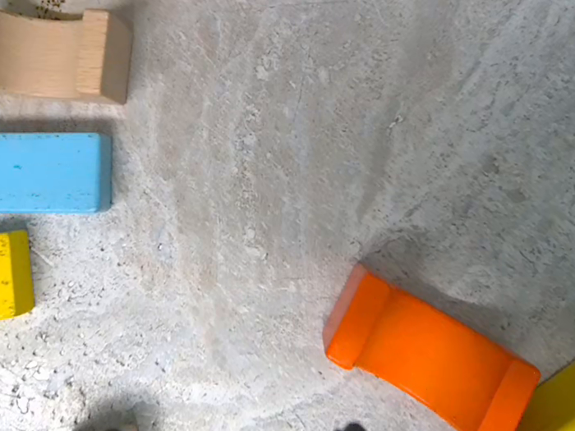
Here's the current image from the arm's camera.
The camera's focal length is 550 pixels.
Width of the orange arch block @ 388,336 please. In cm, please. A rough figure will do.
Best guess: 3 cm.
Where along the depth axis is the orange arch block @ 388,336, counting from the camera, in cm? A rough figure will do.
About 19 cm from the camera.
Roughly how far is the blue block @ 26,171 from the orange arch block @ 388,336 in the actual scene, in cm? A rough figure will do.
14 cm or so.
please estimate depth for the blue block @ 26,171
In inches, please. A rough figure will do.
I'd estimate 8 in.
